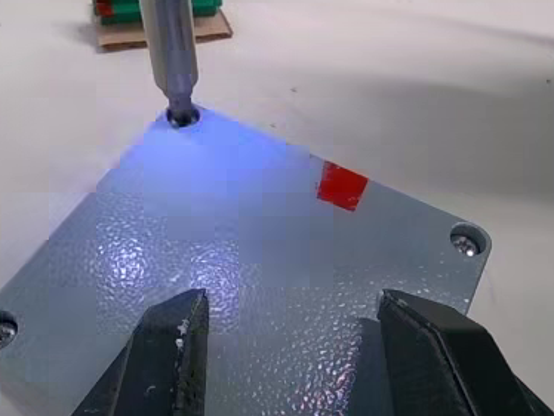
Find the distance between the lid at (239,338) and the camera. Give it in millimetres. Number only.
102
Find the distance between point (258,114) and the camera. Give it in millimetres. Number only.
197
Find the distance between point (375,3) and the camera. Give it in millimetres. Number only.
241
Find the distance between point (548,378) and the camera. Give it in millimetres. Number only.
150
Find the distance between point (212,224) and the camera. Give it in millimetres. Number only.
118
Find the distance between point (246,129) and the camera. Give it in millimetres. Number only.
137
